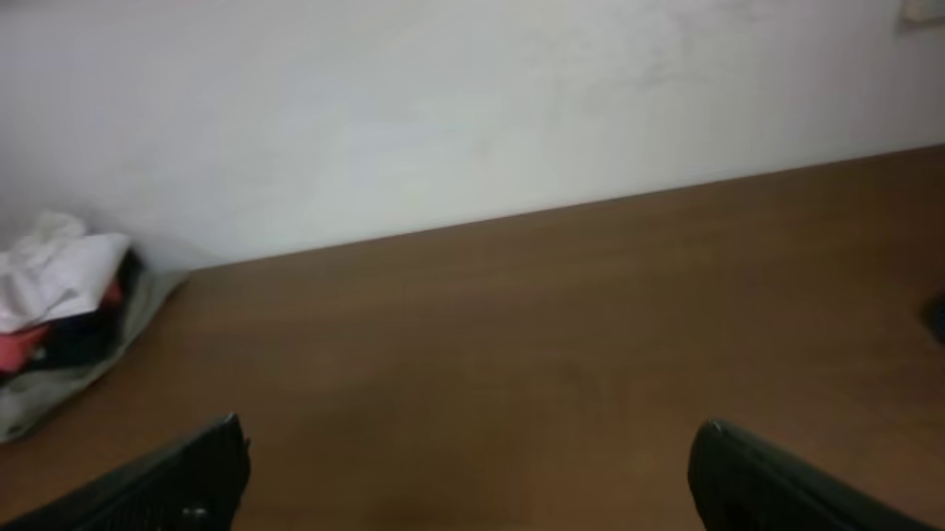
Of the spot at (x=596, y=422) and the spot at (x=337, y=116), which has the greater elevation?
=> The spot at (x=337, y=116)
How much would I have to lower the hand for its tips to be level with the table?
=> 9.4 inches
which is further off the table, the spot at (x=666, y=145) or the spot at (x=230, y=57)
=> The spot at (x=230, y=57)
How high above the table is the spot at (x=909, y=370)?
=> 0.0 inches
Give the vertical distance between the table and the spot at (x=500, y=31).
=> 8.5 inches
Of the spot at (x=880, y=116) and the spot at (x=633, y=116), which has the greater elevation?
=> The spot at (x=633, y=116)
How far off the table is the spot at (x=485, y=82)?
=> 6.7 inches
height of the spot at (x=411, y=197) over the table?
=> 2.0 inches
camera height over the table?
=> 12.6 inches
